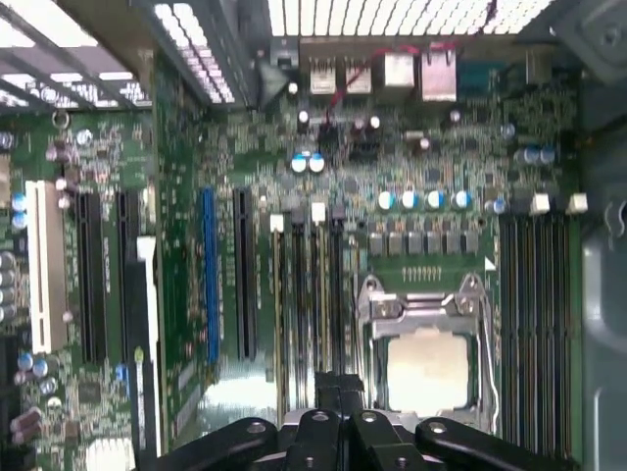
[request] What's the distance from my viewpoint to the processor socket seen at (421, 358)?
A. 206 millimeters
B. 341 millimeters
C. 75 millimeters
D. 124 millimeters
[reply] A. 206 millimeters
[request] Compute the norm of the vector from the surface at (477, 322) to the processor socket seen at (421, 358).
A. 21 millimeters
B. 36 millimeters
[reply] B. 36 millimeters
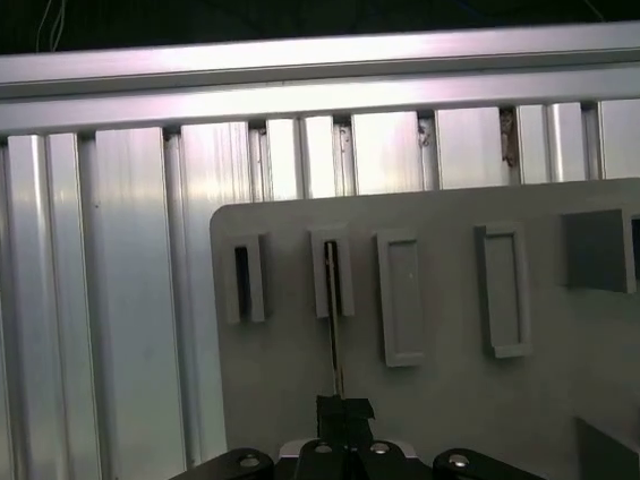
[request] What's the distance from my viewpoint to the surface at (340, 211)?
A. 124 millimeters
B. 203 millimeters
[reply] B. 203 millimeters
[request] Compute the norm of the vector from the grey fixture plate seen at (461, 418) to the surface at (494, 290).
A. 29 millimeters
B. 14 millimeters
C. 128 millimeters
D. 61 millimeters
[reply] D. 61 millimeters
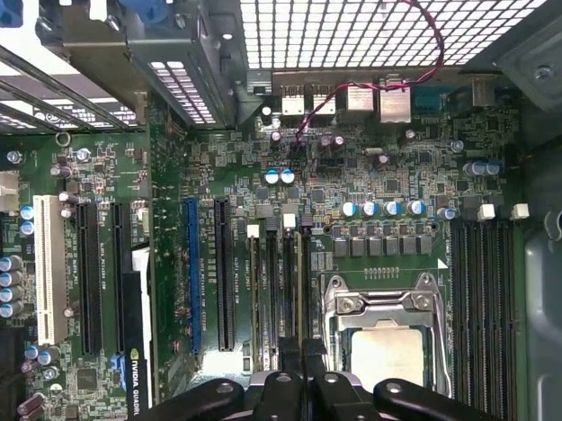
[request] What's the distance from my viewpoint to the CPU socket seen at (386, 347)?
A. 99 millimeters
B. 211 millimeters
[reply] B. 211 millimeters
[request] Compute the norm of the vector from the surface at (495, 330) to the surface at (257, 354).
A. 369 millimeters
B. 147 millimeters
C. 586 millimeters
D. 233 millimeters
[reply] B. 147 millimeters
